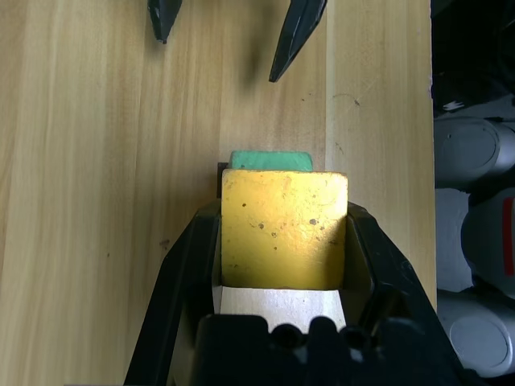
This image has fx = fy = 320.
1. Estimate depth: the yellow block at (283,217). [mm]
In this image, the depth of the yellow block at (283,217) is roughly 102 mm.
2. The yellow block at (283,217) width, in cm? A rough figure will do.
The physical width of the yellow block at (283,217) comes out to 4 cm.
